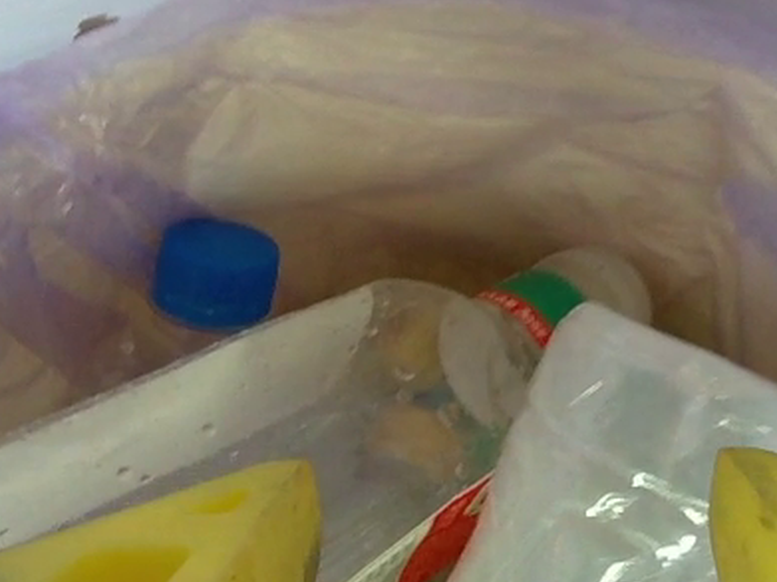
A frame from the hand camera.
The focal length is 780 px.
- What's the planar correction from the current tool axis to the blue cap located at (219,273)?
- Left 72 mm, down 28 mm.
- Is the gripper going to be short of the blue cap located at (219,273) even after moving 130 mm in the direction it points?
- No.
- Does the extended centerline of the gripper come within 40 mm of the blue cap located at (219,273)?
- No.
